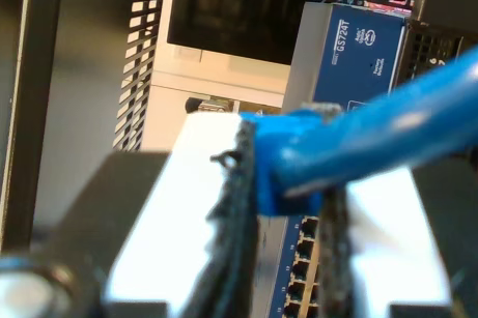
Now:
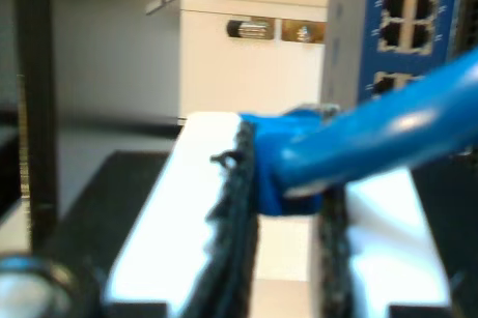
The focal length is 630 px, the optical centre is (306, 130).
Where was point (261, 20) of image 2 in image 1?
[221, 99]
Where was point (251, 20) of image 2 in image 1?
[211, 99]
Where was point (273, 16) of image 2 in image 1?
[231, 97]
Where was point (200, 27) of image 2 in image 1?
[166, 102]
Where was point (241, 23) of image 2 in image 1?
[201, 101]
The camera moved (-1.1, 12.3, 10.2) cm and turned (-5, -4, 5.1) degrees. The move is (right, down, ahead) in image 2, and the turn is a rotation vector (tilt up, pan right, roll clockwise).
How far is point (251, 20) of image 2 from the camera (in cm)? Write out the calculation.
Match in image 1: (211, 99)
Lens distortion: small
With the camera's turn undone = (211, 99) rotated by (5, 4, -5.1) degrees = (250, 51)
Shift in y = 51 − 20 = 31 px
Pixels from centre = 51 − 130 = -79 px
Depth = (focal length × move down − pixels from centre × move ahead) ÷ shift = (630 × 12.3 − (-79) × 10.2) ÷ 31 = (7749 − (-805.8)) ÷ 31 = 8554.8 ÷ 31 = 276.0 cm
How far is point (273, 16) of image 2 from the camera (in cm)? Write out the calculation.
Match in image 1: (231, 97)
Lens distortion: small
With the camera's turn undone = (231, 97) rotated by (5, 4, -5.1) degrees = (270, 47)
Shift in y = 47 − 16 = 31 px
Pixels from centre = 47 − 130 = -83 px
Depth = (focal length × move down − pixels from centre × move ahead) ÷ shift = (630 × 12.3 − (-83) × 10.2) ÷ 31 = (7749 − (-846.6)) ÷ 31 = 8595.6 ÷ 31 = 277.3 cm
